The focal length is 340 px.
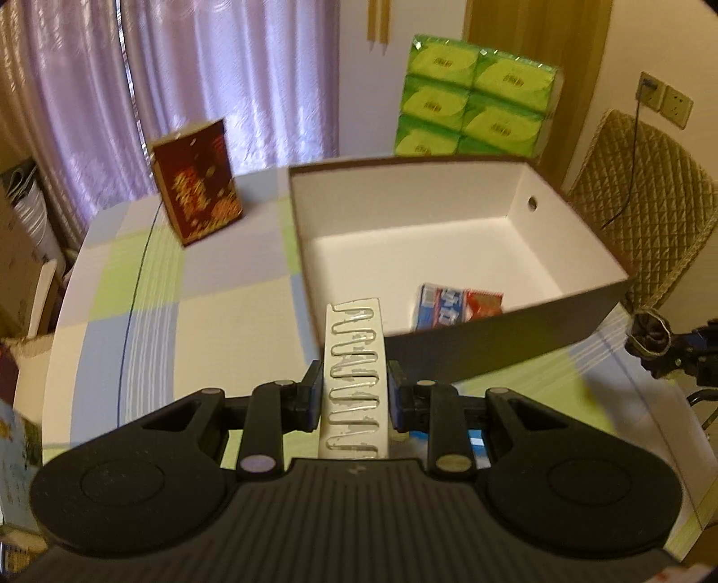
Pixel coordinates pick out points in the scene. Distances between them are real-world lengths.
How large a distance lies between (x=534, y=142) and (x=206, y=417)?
1.812ft

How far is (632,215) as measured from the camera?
63.6cm

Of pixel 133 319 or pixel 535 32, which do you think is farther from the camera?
pixel 535 32

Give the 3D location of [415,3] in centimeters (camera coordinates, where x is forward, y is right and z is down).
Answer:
(57.4, 13.8, -67.8)

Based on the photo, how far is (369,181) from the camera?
1.323ft

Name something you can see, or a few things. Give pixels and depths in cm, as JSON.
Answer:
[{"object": "small packet", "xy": [460, 306], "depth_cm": 34.7}, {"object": "white clip card", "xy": [357, 380], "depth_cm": 12.4}]

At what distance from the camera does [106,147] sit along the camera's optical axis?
96.4 cm

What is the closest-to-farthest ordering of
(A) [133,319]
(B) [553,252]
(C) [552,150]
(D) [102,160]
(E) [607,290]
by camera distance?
(E) [607,290] → (A) [133,319] → (B) [553,252] → (C) [552,150] → (D) [102,160]

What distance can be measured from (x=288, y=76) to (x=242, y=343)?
1.178 m

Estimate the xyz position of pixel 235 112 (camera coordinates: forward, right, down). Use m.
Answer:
(1.151, -0.491, -0.703)

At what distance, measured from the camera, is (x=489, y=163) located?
0.418 metres

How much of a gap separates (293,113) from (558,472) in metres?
1.432

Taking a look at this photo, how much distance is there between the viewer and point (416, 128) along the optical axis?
56.2cm

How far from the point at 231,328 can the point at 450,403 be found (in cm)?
31.7

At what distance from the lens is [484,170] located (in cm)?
42.5

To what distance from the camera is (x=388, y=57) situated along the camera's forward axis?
785mm

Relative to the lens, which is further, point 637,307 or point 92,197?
point 92,197

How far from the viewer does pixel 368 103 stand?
100.0cm
